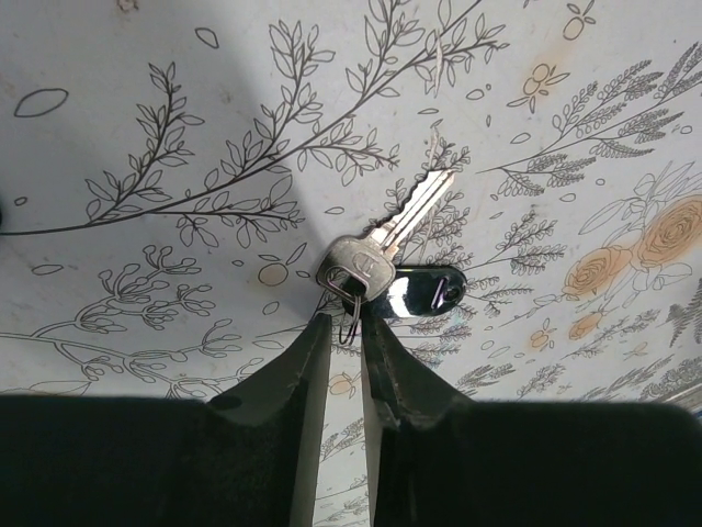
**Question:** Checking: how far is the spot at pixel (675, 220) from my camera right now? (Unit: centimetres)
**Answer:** 18.0 cm

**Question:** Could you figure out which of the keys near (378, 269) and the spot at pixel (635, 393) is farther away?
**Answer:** The spot at pixel (635, 393)

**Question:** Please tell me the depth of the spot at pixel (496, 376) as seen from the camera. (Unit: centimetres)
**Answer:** 21.3 cm

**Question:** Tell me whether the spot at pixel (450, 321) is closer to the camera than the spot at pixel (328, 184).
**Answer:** No

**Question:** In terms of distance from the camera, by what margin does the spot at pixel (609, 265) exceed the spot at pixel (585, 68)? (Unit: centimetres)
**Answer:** 6.4 cm

